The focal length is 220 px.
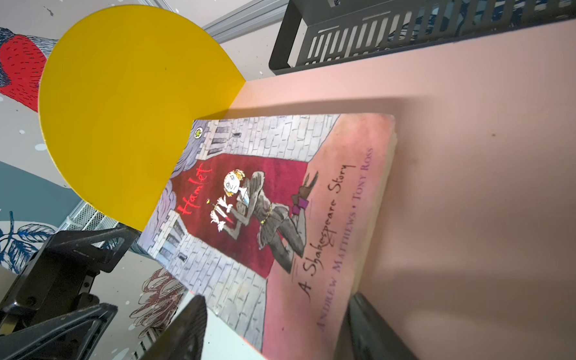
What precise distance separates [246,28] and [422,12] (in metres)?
0.331

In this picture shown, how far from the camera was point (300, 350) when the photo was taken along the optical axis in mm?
96

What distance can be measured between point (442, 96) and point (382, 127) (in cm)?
4.4

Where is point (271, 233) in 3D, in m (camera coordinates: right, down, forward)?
(-0.010, 0.030, 0.130)

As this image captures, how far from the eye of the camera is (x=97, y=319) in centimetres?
16.4

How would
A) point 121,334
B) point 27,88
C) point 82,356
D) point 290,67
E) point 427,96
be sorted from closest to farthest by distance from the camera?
point 427,96
point 82,356
point 290,67
point 27,88
point 121,334

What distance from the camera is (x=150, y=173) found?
203 millimetres

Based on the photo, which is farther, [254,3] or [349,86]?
[254,3]

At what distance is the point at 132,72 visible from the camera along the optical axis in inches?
7.16

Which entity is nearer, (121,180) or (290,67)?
(121,180)

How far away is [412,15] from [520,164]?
0.262 meters

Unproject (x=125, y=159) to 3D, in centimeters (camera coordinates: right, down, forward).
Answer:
(-14.4, -1.7, 18.6)

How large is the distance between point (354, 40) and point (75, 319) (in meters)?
0.412

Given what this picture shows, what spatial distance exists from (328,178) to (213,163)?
108mm

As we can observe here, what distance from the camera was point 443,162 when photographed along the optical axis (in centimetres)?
11.2

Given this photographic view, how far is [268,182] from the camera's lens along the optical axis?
0.147m

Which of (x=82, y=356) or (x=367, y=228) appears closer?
(x=367, y=228)

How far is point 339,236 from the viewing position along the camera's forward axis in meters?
0.109

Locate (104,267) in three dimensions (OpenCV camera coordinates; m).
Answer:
(-0.210, 0.094, 0.239)

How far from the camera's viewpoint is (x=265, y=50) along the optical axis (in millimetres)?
530

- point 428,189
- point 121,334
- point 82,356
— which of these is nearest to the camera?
point 428,189

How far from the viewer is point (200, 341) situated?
8.5cm

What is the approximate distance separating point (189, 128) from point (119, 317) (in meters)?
0.706
